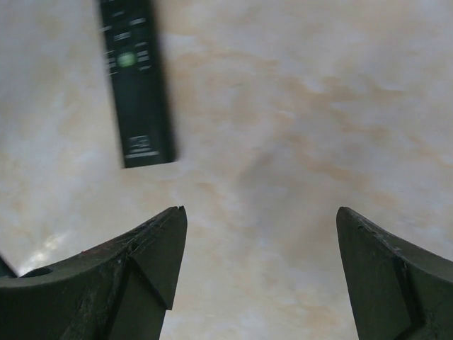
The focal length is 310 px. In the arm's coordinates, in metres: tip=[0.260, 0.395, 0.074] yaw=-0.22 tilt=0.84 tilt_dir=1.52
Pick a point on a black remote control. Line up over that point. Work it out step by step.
Black remote control: at (129, 30)
Spot straight below the gripper: (276, 198)
Error right in the picture ≈ -0.095 m
Error up in the picture ≈ 0.110 m
Picture right, in the arm's axes = (cos(yaw), sin(yaw)) = (cos(-0.22), sin(-0.22)) = (0.976, -0.218)
Picture up, in the arm's axes = (-sin(yaw), cos(yaw)) = (0.218, 0.976)
Move = error right · picture right + error up · picture up = -0.095 · (0.976, -0.218) + 0.110 · (0.218, 0.976) = (-0.069, 0.128) m
Goal = tip + move = (0.260, 0.395) + (-0.069, 0.128) = (0.191, 0.523) m
Length of the move = √((-0.069)² + 0.128²) = 0.145 m
Lined up to begin with (within 0.02 m)? 0.145 ≥ 0.02, so no
